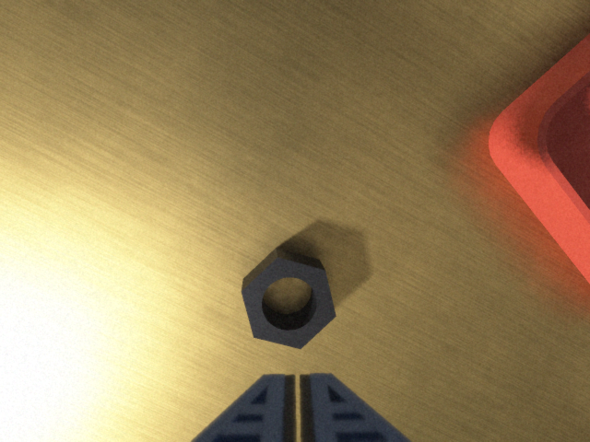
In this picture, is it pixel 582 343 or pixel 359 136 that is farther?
pixel 582 343

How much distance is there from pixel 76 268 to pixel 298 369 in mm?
118

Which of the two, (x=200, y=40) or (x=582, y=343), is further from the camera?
(x=582, y=343)

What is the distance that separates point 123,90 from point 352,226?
0.12 m

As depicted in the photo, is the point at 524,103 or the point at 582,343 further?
the point at 582,343

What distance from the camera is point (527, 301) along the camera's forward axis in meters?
0.22

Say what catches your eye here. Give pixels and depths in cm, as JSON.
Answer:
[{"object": "nut", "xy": [294, 322], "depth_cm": 20.0}]

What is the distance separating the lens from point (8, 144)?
0.626ft

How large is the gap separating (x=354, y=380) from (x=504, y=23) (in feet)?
0.62

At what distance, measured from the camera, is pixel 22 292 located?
0.20m

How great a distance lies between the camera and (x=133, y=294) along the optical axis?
0.673 feet

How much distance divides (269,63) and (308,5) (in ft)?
0.10

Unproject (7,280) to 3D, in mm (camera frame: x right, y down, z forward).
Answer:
(-134, 28, 200)

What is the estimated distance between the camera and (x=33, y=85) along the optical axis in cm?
18.8

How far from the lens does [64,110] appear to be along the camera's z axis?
190 mm

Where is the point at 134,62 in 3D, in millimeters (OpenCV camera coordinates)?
(-71, -71, 190)

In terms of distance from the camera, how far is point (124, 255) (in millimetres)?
202

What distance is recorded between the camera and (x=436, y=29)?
19.7 cm
